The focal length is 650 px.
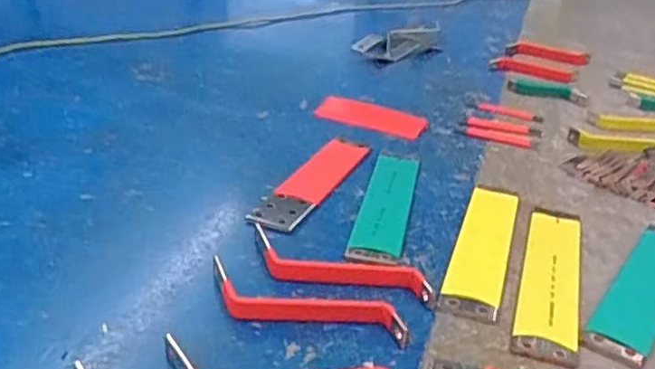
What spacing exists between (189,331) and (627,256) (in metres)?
0.673

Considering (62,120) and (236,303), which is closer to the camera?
(236,303)

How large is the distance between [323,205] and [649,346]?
0.513 metres

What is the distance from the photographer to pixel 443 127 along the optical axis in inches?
55.87

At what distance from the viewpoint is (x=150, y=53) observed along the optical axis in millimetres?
1620

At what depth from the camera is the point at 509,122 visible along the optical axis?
4.872 ft

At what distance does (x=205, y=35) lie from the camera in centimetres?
168.4

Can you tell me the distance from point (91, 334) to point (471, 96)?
3.903ft

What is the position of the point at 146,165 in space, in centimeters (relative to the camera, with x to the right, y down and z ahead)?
(-31.0, -3.1, 113.3)

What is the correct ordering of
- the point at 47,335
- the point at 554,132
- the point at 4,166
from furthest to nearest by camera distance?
the point at 554,132 → the point at 4,166 → the point at 47,335

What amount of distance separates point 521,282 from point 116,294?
0.535 m

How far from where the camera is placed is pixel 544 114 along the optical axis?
1.538m

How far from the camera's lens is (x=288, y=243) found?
0.930 m

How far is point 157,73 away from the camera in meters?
1.497

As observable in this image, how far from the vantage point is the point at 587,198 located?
1157 mm

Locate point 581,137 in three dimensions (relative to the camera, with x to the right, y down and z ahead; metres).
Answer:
(0.542, -0.099, 1.378)

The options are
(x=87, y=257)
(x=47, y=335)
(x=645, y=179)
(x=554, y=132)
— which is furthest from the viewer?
(x=554, y=132)

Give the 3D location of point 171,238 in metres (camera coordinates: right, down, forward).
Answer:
(-0.221, 0.077, 0.930)

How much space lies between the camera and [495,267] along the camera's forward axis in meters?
0.920

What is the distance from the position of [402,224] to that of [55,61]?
840 mm

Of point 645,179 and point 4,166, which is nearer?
point 4,166

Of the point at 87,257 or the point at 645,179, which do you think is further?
the point at 645,179

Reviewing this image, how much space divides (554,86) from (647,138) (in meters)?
0.393
